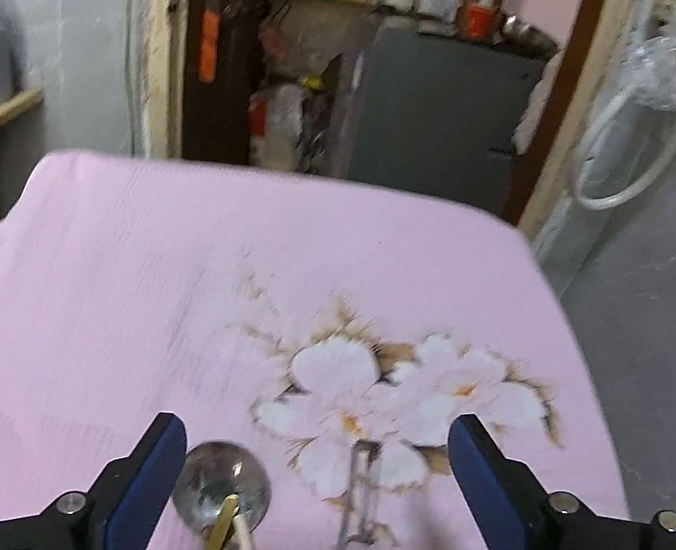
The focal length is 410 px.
Which is further off, the metal spoon at 222,487 or point 266,20? -> point 266,20
distance camera the pink cloth at 122,313
I need it in inches. -> 8.9
Need depth of the thin metal utensil at 358,506 from the camera. I need it in inches. -> 6.7
Of point 108,36 and point 164,216, which lies nearer to the camera? -> point 164,216
